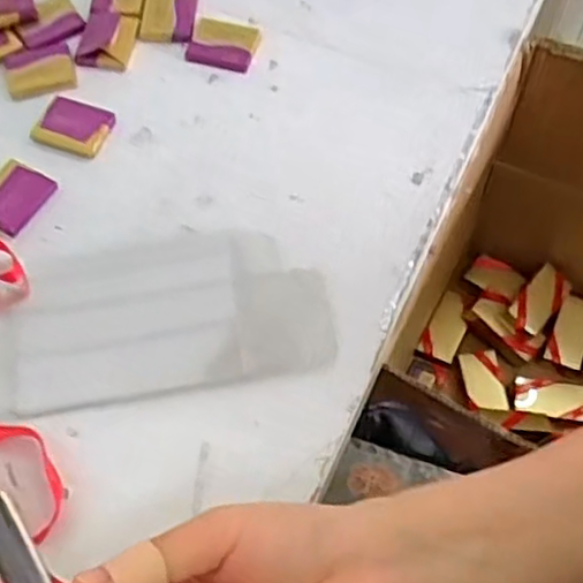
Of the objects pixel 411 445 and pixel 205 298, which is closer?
pixel 205 298

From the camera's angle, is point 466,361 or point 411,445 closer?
point 411,445

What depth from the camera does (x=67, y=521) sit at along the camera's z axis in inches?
13.81

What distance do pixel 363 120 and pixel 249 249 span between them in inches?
4.33

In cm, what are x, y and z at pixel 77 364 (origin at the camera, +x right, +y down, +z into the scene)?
(-10.8, 3.7, 39.6)

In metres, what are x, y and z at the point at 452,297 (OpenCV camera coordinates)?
(0.248, 0.010, 1.200)

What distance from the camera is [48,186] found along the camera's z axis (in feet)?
1.467

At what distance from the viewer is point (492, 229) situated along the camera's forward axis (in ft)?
3.951

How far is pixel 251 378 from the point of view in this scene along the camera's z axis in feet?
1.265

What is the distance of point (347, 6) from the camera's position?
51.9 centimetres

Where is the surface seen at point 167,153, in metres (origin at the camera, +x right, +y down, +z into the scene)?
(-0.071, -0.079, 0.462)

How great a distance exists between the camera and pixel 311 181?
44.6cm

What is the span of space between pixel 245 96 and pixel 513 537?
0.988ft

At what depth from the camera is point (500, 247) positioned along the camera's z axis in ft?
4.021

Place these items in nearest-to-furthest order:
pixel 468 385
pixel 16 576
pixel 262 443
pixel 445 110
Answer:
pixel 16 576, pixel 262 443, pixel 445 110, pixel 468 385

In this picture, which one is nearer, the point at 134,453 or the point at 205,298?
the point at 134,453

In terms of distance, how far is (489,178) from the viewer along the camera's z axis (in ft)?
3.643

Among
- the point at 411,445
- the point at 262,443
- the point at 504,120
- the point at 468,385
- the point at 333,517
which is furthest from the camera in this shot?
the point at 468,385

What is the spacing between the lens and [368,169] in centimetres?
44.9

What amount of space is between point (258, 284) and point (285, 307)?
0.063 ft

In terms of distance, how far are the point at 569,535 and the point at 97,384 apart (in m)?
0.233

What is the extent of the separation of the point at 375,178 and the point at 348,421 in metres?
0.147

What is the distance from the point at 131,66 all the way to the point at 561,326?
2.857ft
